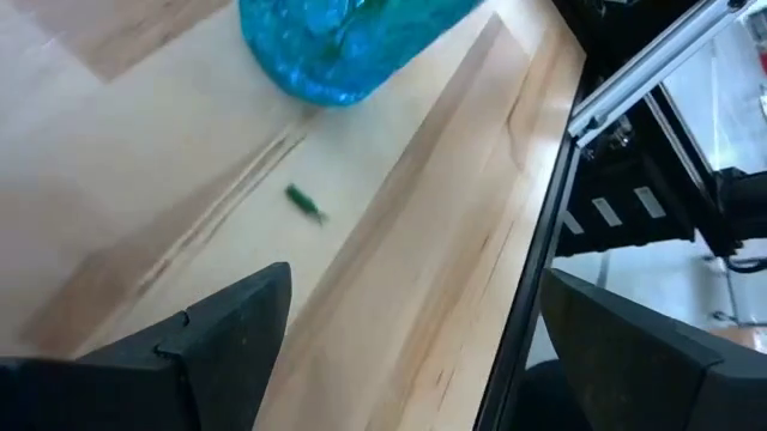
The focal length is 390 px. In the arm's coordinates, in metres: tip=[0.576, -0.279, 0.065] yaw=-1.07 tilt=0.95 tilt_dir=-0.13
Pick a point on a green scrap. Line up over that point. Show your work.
Green scrap: at (305, 205)
Going straight down, the gripper lands at: (340, 303)
Gap right in the picture ≈ -0.018 m
Gap up in the picture ≈ 0.034 m
Picture right, in the arm's axes = (cos(yaw), sin(yaw)) = (cos(-1.07), sin(-1.07)) = (0.480, -0.877)
Picture up, in the arm's axes = (-sin(yaw), cos(yaw)) = (0.877, 0.480)
Move = gap right · picture right + gap up · picture up = -0.018 · (0.480, -0.877) + 0.034 · (0.877, 0.480) = (0.021, 0.032) m
New position = tip + move = (0.576, -0.279) + (0.021, 0.032) = (0.597, -0.247) m
Length of the move = √(0.021² + 0.032²) = 0.038 m
Lined up before the move (within 0.02 m)? 0.038 ≥ 0.02, so no
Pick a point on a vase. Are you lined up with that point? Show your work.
Vase: at (336, 48)
Going straight down, the gripper lands at: (340, 303)
Gap right in the picture ≈ -0.027 m
Gap up in the picture ≈ 0.078 m
Picture right, in the arm's axes = (cos(yaw), sin(yaw)) = (cos(-1.07), sin(-1.07)) = (0.480, -0.877)
Picture up, in the arm's axes = (-sin(yaw), cos(yaw)) = (0.877, 0.480)
Move = gap right · picture right + gap up · picture up = -0.027 · (0.480, -0.877) + 0.078 · (0.877, 0.480) = (0.055, 0.061) m
New position = tip + move = (0.576, -0.279) + (0.055, 0.061) = (0.631, -0.218) m
Length of the move = √(0.055² + 0.061²) = 0.082 m
Lined up (within 0.02 m)? 0.082 ≥ 0.02, so no
